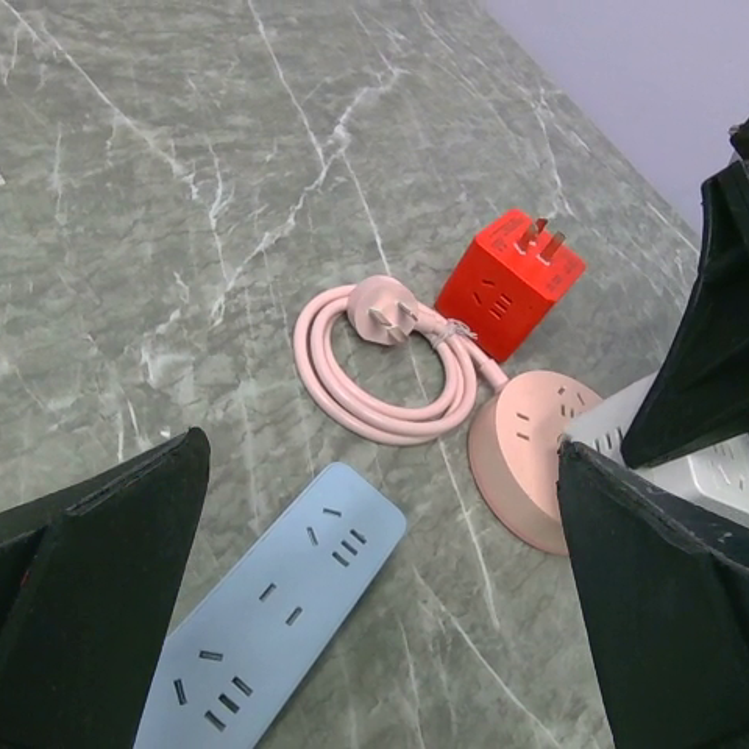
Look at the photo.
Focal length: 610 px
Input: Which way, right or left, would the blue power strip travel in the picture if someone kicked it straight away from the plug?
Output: left
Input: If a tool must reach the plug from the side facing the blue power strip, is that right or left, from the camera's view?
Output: left
